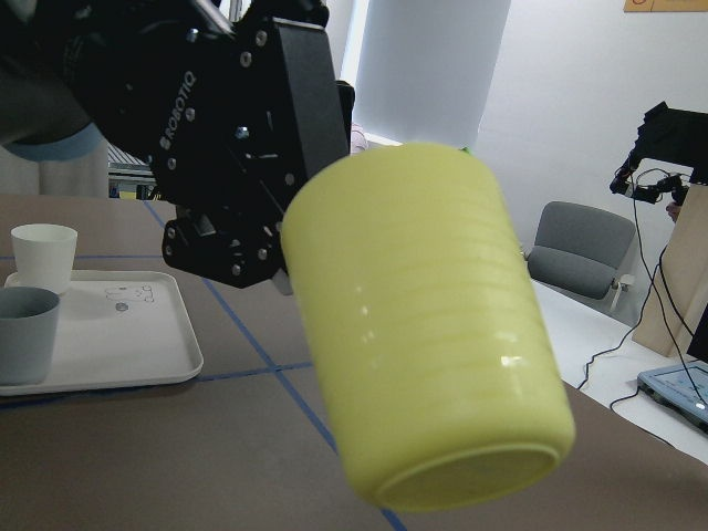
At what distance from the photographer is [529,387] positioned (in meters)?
0.13

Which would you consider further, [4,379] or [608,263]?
[608,263]

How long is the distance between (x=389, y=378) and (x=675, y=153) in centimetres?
130.2

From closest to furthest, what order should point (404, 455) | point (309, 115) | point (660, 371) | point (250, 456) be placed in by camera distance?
point (404, 455) < point (309, 115) < point (250, 456) < point (660, 371)

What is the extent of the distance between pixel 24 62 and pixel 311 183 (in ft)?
0.61

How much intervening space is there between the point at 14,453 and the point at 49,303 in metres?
0.15

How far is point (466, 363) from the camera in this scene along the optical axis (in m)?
0.13

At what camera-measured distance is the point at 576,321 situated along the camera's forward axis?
4.324ft

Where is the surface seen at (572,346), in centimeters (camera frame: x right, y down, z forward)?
(48.9, 18.7, 115.3)

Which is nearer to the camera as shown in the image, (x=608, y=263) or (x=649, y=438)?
(x=649, y=438)

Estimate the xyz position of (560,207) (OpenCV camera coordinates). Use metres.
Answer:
(1.053, -0.290, 2.628)

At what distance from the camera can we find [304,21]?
19.7 centimetres

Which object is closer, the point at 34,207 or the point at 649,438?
the point at 649,438

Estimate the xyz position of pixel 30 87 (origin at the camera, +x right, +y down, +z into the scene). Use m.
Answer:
(-0.168, -0.091, 0.264)

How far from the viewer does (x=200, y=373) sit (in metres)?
0.59

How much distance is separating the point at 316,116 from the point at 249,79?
0.097 feet

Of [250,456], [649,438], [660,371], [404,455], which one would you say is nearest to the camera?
[404,455]

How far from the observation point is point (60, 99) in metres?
0.28

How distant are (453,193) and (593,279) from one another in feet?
8.57

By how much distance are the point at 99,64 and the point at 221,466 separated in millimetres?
359

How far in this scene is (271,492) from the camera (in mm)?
441

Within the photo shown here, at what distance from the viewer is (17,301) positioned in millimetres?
522

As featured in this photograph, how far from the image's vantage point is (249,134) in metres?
0.20
